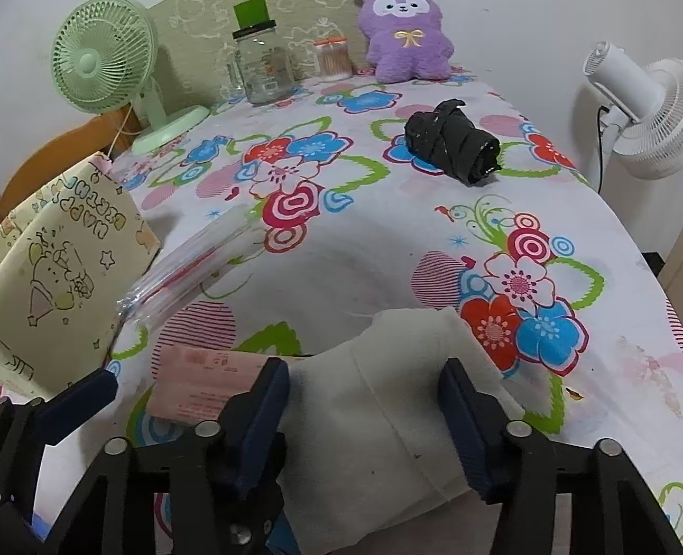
<question>From the camera, how far is pixel (168, 315)? Tell me briefly.</question>
<answer>Roughly 0.188 m from the viewpoint.</answer>
<question>From the camera, how far is pixel (446, 458)? Tell me briefly.</question>
<answer>Roughly 0.093 m from the viewpoint.</answer>
<question>From the camera, how far is pixel (179, 517)? Tell me briefly.</question>
<answer>Roughly 0.045 m from the viewpoint.</answer>
<question>From the camera, how far is pixel (469, 386)? Tell me briefly.</question>
<answer>Roughly 0.089 m from the viewpoint.</answer>
<question>From the camera, how far is pixel (189, 330)? Tell me briefly.</question>
<answer>Roughly 0.175 m from the viewpoint.</answer>
